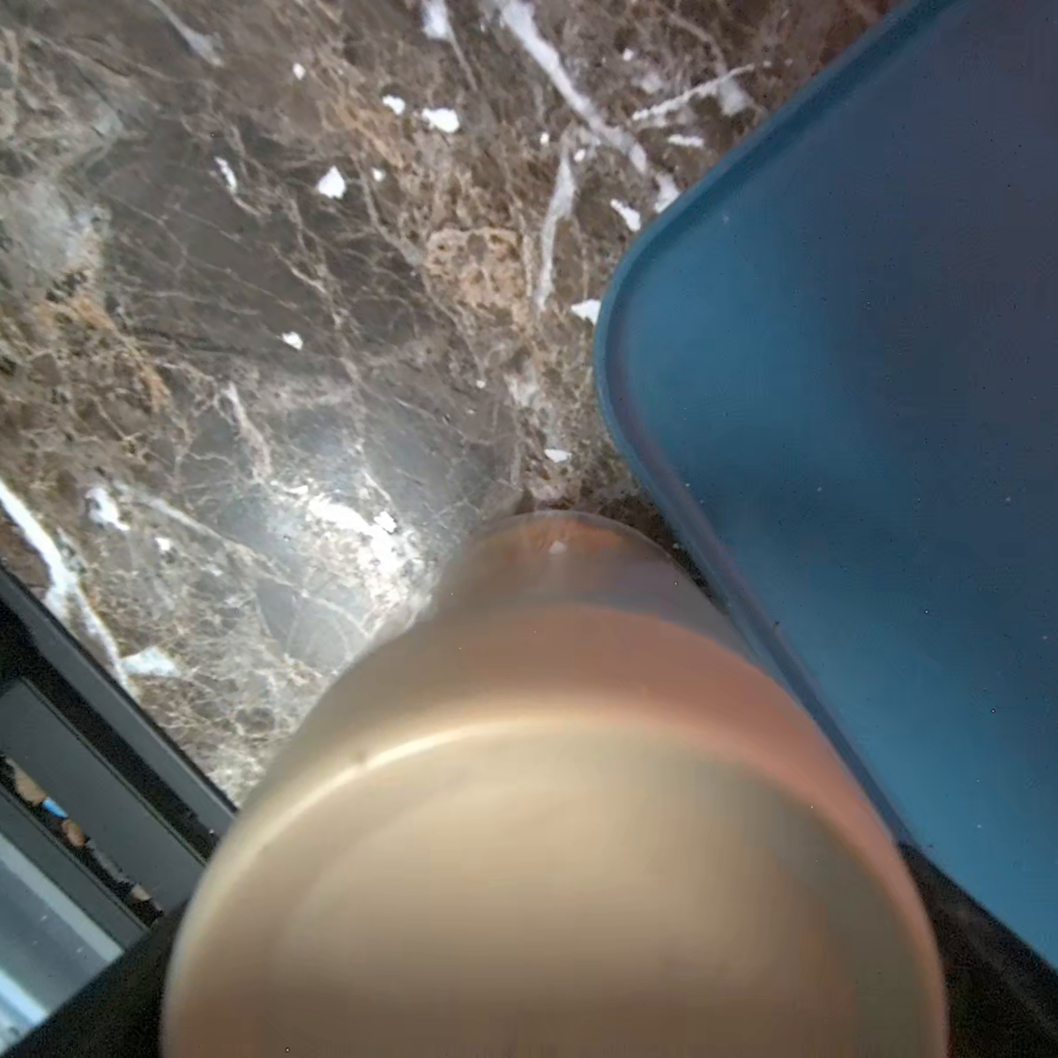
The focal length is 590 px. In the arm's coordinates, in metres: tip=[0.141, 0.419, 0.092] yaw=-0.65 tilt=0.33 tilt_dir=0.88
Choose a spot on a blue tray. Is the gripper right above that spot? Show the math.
Blue tray: at (1011, 339)
Spot straight below the gripper: (565, 702)
Offset right in the picture ≈ 0.110 m
Offset up in the picture ≈ 0.091 m
Picture right, in the arm's axes = (cos(yaw), sin(yaw)) = (cos(-0.65), sin(-0.65)) = (0.796, -0.605)
Picture up, in the arm's axes = (-sin(yaw), cos(yaw)) = (0.605, 0.796)
Move = offset right * picture right + offset up * picture up = 0.110 * (0.796, -0.605) + 0.091 * (0.605, 0.796) = (0.143, 0.006) m
Target = tip + move = (0.141, 0.419) + (0.143, 0.006) = (0.284, 0.425) m
Length of the move = sqrt(0.143^2 + 0.006^2) = 0.143 m
Lined up (within 0.02 m)? 0.143 >= 0.02, so no
